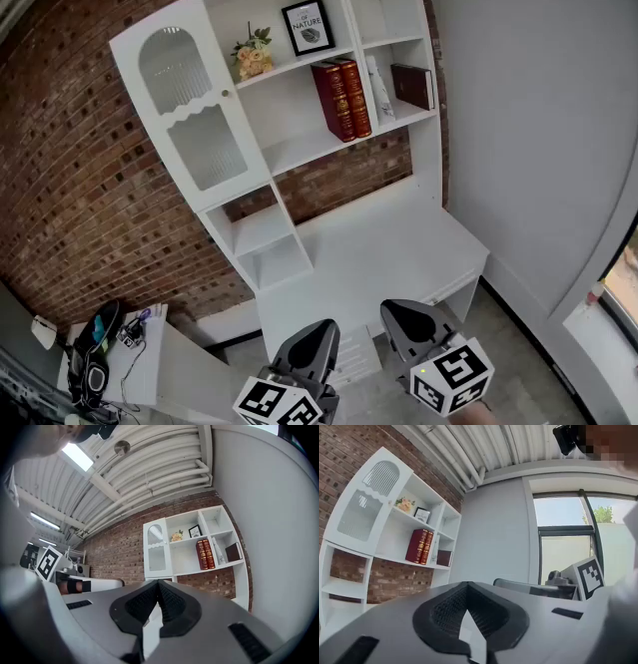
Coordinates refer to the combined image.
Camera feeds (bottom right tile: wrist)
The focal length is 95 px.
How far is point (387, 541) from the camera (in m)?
0.649
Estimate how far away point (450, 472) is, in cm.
122.9
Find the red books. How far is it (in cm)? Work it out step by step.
Location: (420, 547)
Opposite edges: (415, 562), (423, 528)
Span in the image = √((423 - 415)² + (562 - 528)²) = 35 px
True span ≈ 26.4 cm
Distance = focal length · true span / span in the image = 95 · 26.4 / 35 = 71.7 cm
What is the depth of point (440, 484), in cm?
125.6
